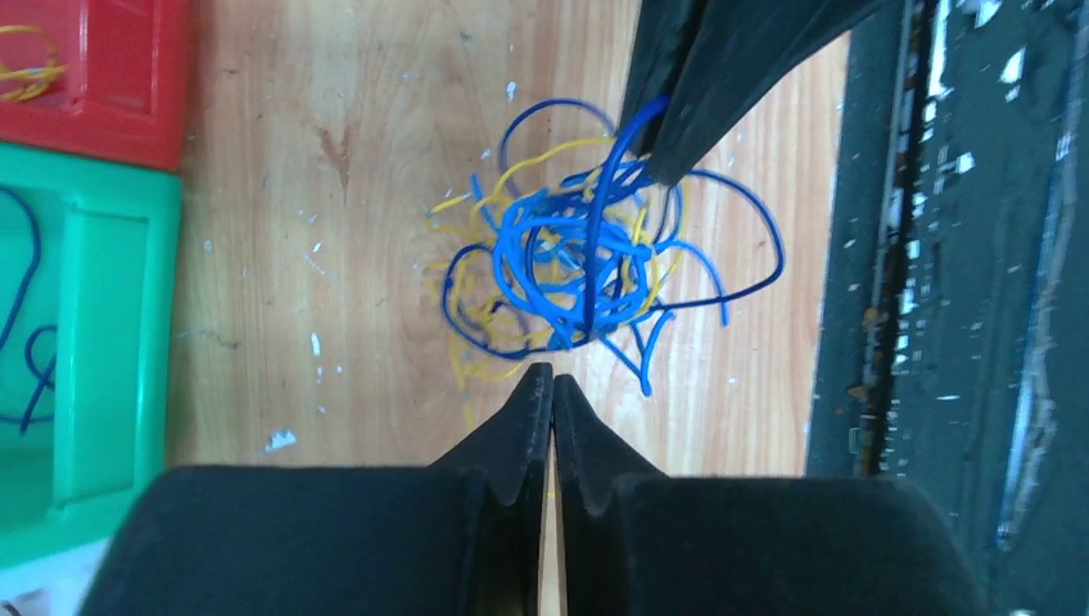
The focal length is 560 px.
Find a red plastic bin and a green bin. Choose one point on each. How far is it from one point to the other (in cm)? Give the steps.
Red plastic bin: pixel (107, 114), depth: about 16.0 cm
Green bin: pixel (89, 330), depth: about 16.7 cm
Gap across the image: about 6.4 cm
Depth gap = 16.7 - 16.0 = 0.7 cm
Total distance = sqrt(gap across the image^2 + depth gap^2) = sqrt(6.4^2 + 0.7^2) = 6.4 cm
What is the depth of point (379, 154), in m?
0.211
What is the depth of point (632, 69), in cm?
8.4
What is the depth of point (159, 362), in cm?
18.5
